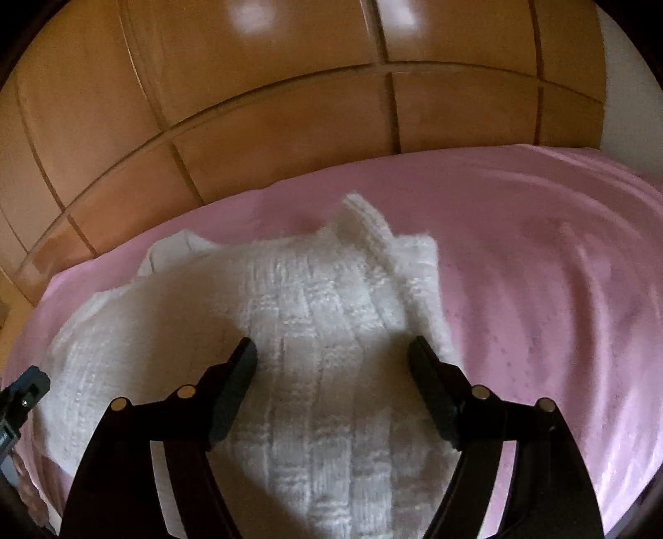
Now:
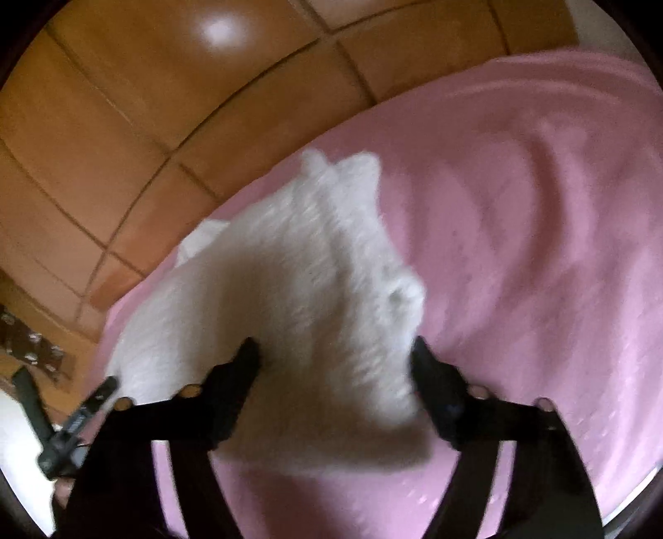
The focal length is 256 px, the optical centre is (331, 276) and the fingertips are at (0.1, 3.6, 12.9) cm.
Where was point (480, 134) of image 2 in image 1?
[525, 240]
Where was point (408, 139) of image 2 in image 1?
[448, 216]
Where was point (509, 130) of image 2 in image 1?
[552, 246]
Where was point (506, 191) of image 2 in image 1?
[552, 323]
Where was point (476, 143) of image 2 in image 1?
[523, 251]
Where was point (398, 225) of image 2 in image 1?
[456, 332]
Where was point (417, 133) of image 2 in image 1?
[456, 211]
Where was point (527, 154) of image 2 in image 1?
[568, 283]
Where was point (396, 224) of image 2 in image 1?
[455, 331]
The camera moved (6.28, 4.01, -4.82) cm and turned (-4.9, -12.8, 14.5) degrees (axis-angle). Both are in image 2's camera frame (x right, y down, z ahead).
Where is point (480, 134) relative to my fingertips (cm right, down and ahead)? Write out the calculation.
Same point in image 1: (525, 240)
Lens distortion: too large to triangulate
Depth by eye ≈ 19.6 cm
Right of the camera ≈ 15.1 cm
Down from the camera ≈ -14.3 cm
Offset = (right, down, depth) − fingertips = (15.1, -14.3, 19.6) − (0.1, 3.6, 12.9) = (15.0, -17.9, 6.7) cm
Is that point where the fingertips would close? no
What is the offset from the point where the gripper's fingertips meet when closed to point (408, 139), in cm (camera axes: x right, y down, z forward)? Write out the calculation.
Same point in image 1: (448, 216)
Lens distortion: large, but it has little effect on this depth
With the camera's turn undone = (448, 216) rotated by (4.9, 12.8, -14.5) degrees = (505, 142)
Parallax in x = 505 − 408 = 97 px
Pixels from centre = 505 − 331 = 174 px
Depth = (focal length × move right − pixels from centre × move ahead) / parallax = (256 × 6.28 − 174 × (-4.82)) / 97 = (1607.68 − (-838.68)) / 97 = 2446.36 / 97 = 25.2 cm
Right of the camera ≈ 8.9 cm
Down from the camera ≈ -15.5 cm
Offset = (right, down, depth) − fingertips = (8.9, -15.5, 25.2) − (0.1, 3.6, 12.9) = (8.8, -19.1, 12.3) cm
Is that point where the fingertips would close? no
